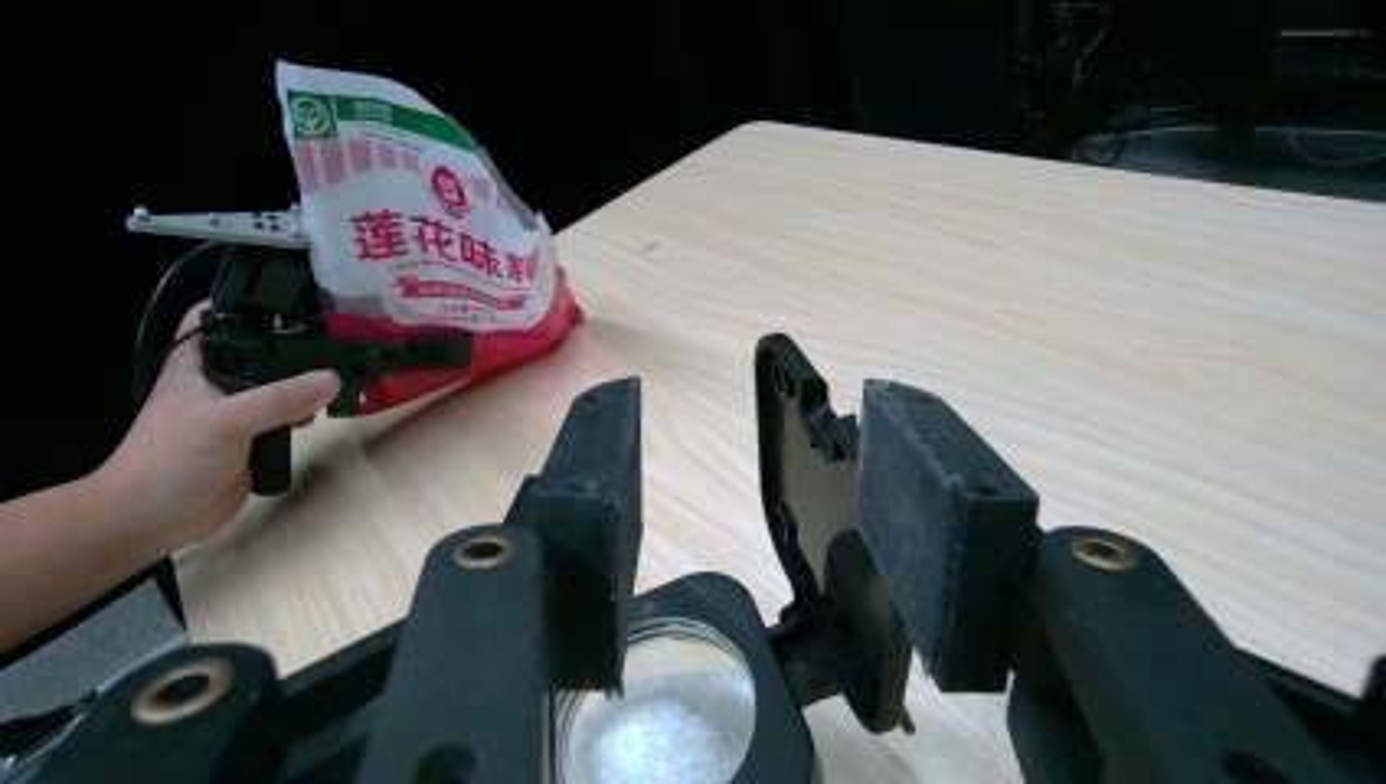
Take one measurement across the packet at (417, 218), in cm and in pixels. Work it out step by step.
Real size ≈ 17.9 cm
Opposite edges: (366, 77), (475, 378)
Size in pixels = sqrt((475 - 366)^2 + (378 - 77)^2) = 320 px
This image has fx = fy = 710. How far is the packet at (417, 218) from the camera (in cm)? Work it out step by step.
Distance = focal length * real size / size in pixels = 710 * 17.9 / 320 = 39.7 cm
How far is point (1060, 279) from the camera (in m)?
0.399
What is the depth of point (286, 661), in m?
0.340
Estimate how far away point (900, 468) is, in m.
0.087
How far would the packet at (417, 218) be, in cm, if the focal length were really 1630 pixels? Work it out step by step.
Distance = focal length * real size / size in pixels = 1630 * 17.9 / 320 = 91.2 cm
